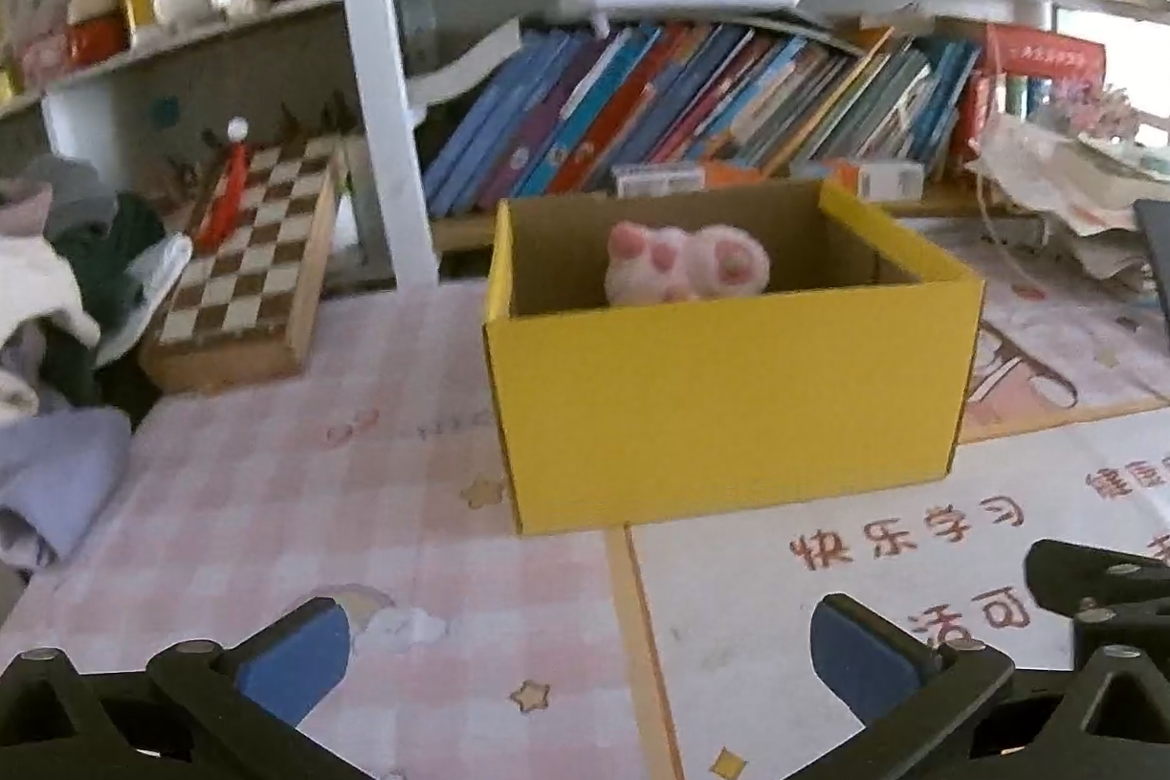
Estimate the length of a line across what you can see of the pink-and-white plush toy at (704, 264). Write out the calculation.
Actual size ≈ 10.6 cm
Edges: (607, 264), (770, 264)
Size in pixels = 770 − 607 = 163 px
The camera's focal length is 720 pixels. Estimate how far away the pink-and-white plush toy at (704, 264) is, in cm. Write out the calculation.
Depth = focal length × actual size ÷ size in pixels = 720 × 10.6 ÷ 163 = 46.8 cm
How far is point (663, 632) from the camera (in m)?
0.30
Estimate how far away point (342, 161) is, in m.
0.66
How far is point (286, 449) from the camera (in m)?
0.45
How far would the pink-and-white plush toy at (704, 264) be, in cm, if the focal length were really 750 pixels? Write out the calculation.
Depth = focal length × actual size ÷ size in pixels = 750 × 10.6 ÷ 163 = 48.8 cm
